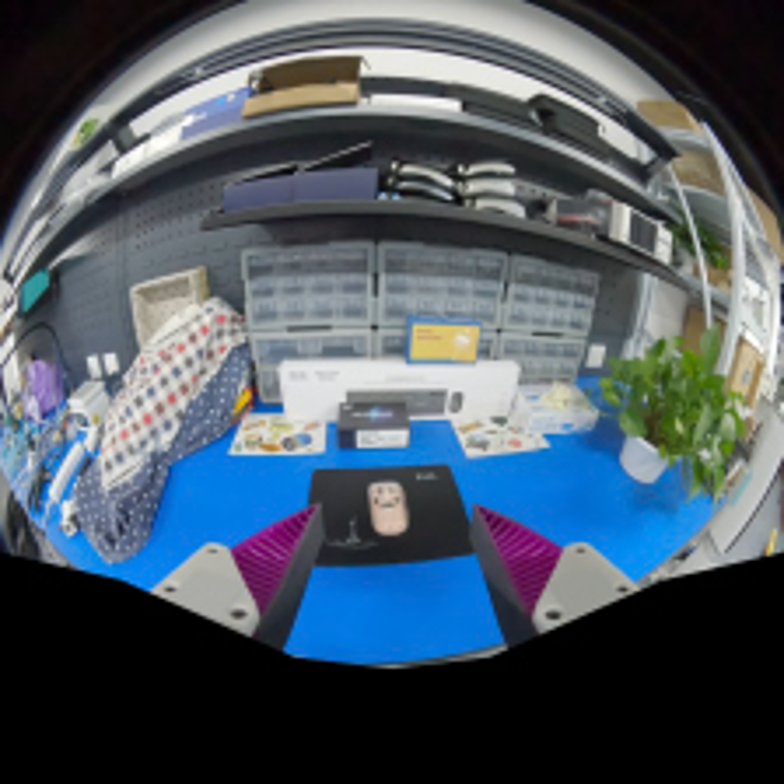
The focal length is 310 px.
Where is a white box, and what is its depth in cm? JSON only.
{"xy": [313, 386], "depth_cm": 64.8}
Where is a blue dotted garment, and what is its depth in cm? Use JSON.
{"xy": [211, 414], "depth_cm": 57.9}
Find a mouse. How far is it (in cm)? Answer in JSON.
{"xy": [386, 498], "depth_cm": 48.4}
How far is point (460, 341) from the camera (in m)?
0.622
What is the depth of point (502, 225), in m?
0.440
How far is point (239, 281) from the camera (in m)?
0.730
